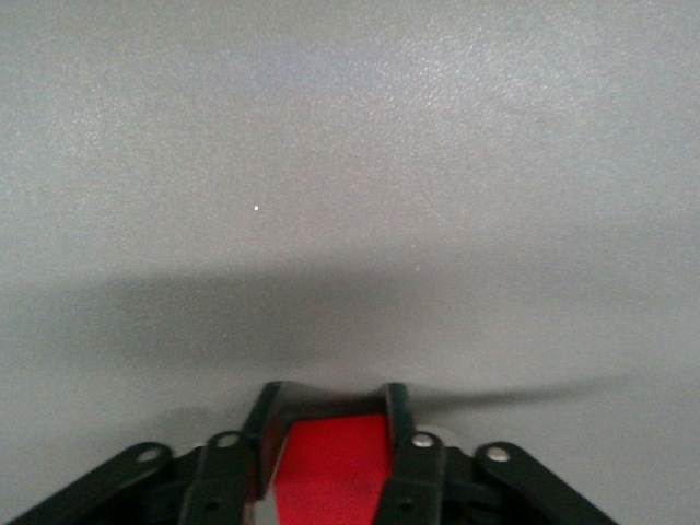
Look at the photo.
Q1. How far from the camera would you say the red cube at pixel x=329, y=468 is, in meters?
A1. 0.124 meters

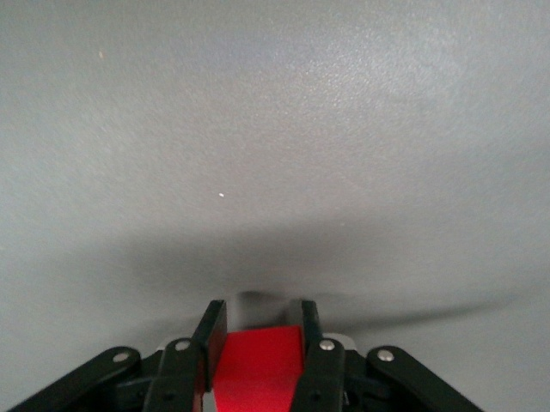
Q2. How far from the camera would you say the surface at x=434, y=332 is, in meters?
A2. 0.164 meters

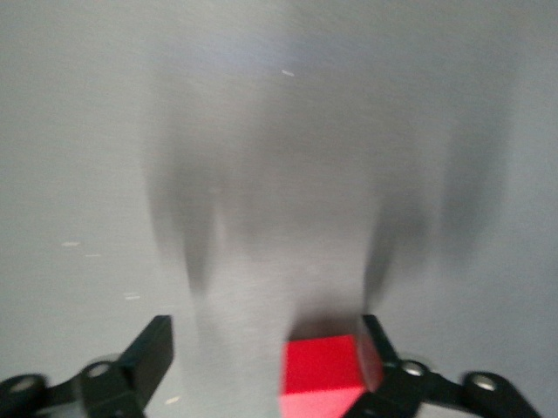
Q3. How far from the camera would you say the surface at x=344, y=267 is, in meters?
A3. 0.163 meters

